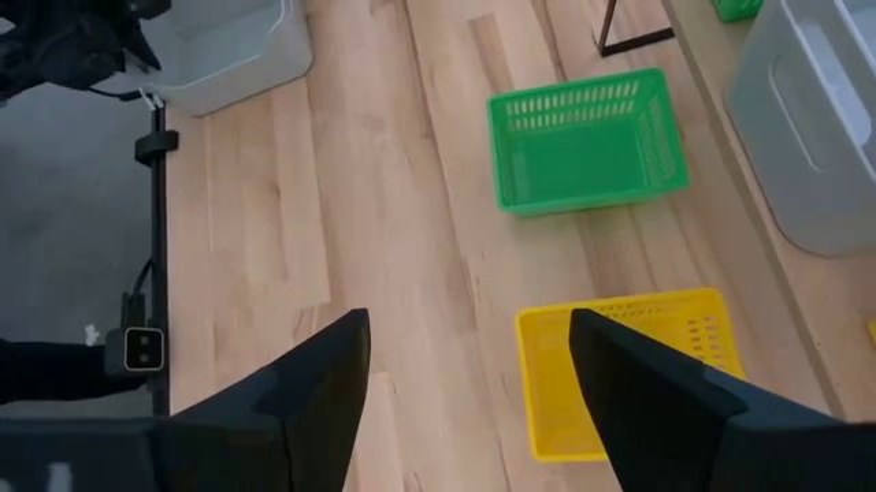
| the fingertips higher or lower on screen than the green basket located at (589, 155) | lower |
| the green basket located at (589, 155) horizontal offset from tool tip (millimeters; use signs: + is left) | -140 |
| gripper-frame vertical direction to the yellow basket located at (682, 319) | down |
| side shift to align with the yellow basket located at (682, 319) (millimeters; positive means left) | -198 |
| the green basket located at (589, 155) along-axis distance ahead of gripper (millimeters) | 340 |
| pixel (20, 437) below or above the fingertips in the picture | below |
